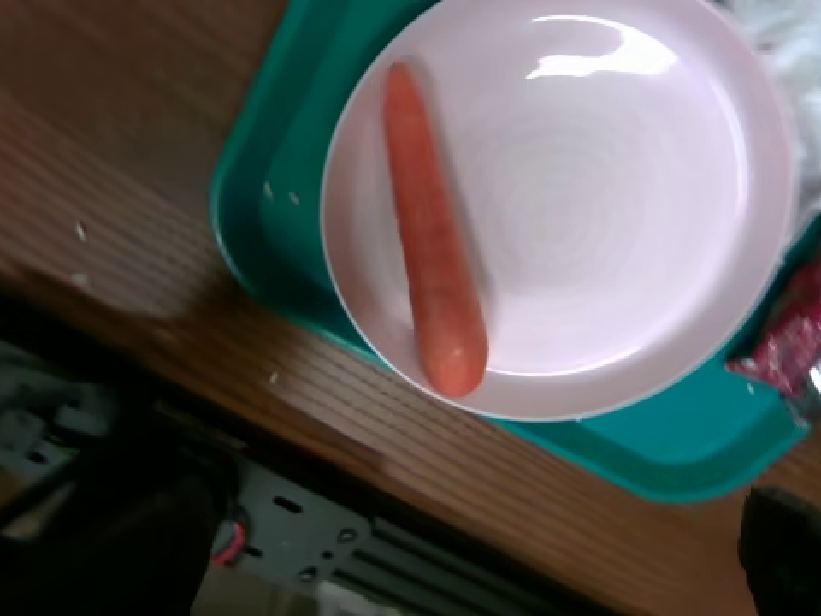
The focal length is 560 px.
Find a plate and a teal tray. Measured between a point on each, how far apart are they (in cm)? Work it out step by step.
Plate: pixel (604, 101), depth ≈ 21.3 cm
Teal tray: pixel (685, 445), depth ≈ 30.3 cm
Offset in the image plane ≈ 16.7 cm
Depth offset = 30.3 − 21.3 = 9.0 cm
Distance = √(offset in the image plane² + depth offset²) = √(16.7² + 9.0²) = 19.0 cm
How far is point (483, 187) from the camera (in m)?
0.226
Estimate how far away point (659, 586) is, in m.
0.363
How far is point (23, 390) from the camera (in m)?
0.241
